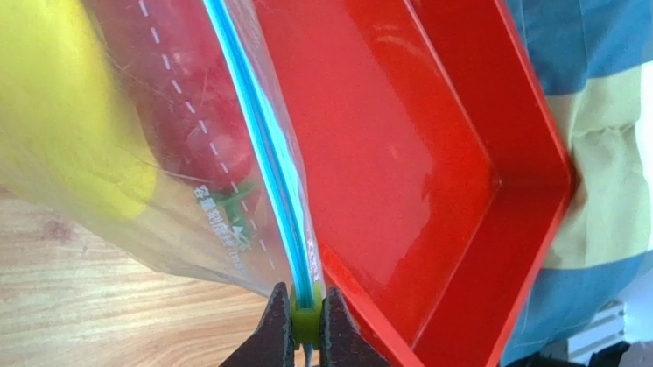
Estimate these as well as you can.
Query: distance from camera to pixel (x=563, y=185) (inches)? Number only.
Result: 22.5
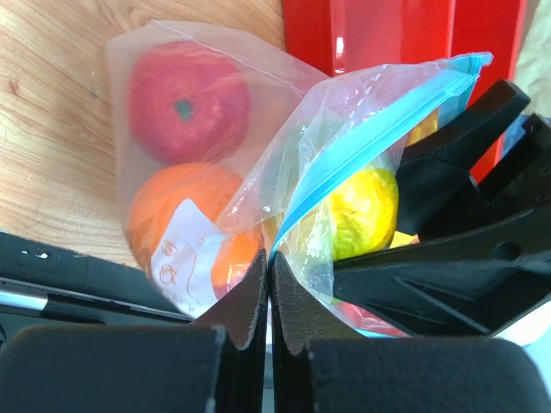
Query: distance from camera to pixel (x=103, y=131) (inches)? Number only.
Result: 10.3
